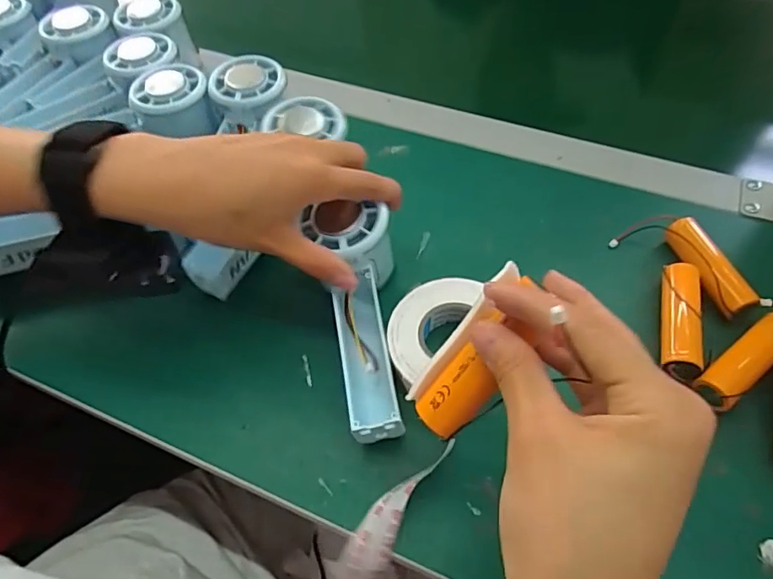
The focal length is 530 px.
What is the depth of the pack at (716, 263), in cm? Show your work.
Edges: (672, 221), (745, 310)
Physical span ≈ 7.4 cm
Span in pixels = sqrt((745 - 672)^2 + (310 - 221)^2) = 115 px
Distance = focal length * physical span / span in pixels = 530 * 7.4 / 115 = 34.1 cm
